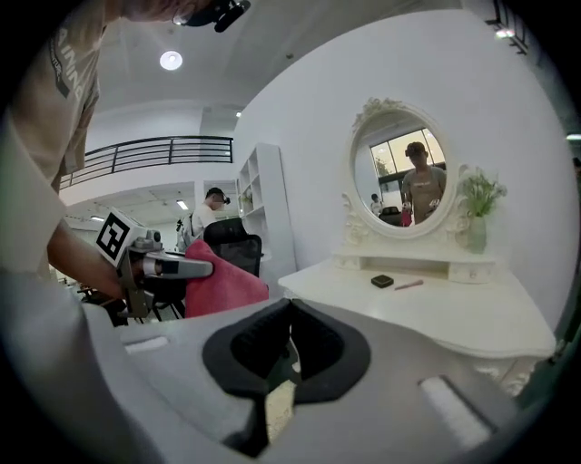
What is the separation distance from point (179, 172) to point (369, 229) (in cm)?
361.1

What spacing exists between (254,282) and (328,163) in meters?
0.915

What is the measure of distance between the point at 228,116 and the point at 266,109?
117.73 inches

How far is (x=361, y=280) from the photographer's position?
0.536 meters

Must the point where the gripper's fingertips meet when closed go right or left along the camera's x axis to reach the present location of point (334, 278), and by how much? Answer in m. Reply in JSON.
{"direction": "right", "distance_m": 0.211}

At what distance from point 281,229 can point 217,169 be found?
2.659 meters

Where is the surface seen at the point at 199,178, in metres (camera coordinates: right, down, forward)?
(-2.086, -1.200, 2.629)

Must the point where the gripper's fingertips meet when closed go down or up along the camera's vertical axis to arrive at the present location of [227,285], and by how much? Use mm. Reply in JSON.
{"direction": "down", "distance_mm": 35}

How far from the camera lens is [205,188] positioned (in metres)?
2.815

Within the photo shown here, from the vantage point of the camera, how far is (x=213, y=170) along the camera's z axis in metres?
2.807

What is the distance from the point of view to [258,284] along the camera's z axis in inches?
8.94

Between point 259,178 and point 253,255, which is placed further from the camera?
point 259,178

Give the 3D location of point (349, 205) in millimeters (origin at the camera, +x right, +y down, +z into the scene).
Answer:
(338, -154, 768)

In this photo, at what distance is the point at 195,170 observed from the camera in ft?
8.492

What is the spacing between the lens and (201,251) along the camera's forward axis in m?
0.205

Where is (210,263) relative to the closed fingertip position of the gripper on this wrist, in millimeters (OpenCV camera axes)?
(-124, -1, 92)

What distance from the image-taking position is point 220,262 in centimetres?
21.2

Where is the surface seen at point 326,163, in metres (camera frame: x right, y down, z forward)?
(0.243, -0.478, 0.893)

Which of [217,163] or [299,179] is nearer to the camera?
[299,179]

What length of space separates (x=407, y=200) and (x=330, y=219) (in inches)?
19.47

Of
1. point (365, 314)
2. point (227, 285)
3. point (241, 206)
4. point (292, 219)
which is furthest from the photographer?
point (241, 206)

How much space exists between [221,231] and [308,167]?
2.846 ft

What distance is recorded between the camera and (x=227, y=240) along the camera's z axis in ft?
3.377

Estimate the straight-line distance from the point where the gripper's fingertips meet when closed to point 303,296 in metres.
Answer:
0.467

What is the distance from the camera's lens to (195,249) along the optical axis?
205 millimetres

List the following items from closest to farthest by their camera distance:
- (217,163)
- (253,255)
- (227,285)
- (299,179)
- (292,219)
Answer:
(227,285) < (253,255) < (299,179) < (292,219) < (217,163)

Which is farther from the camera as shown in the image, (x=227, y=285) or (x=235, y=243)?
(x=235, y=243)
